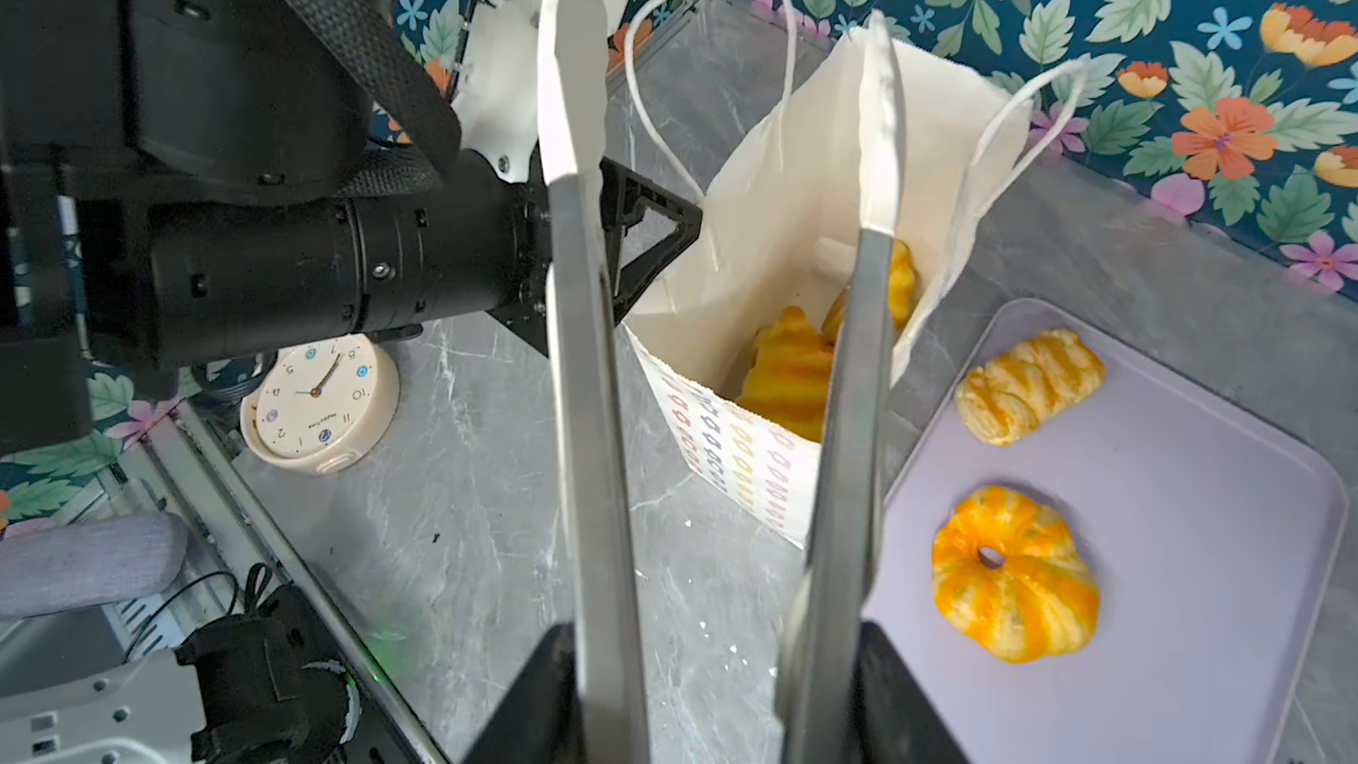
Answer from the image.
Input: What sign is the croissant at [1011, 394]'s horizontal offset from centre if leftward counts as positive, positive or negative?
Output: negative
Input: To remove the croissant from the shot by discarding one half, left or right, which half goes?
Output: right
